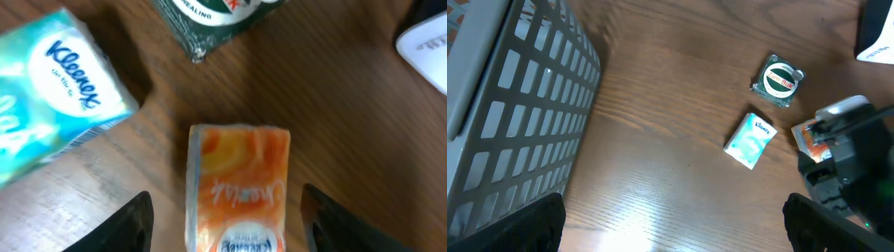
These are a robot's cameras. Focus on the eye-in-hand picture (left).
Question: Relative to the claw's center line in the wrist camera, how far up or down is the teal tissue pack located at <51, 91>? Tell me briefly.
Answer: Target offset 46 mm up.

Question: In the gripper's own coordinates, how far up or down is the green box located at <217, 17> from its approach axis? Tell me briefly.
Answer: A correction of 73 mm up.

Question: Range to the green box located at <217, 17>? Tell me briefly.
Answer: The green box located at <217, 17> sits about 114 mm away.

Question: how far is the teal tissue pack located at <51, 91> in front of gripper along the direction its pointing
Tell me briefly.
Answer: 16 mm or so.

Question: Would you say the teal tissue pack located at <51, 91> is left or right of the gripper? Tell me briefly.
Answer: Should be left.

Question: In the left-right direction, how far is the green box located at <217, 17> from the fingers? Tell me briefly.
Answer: Just about 2 mm left.

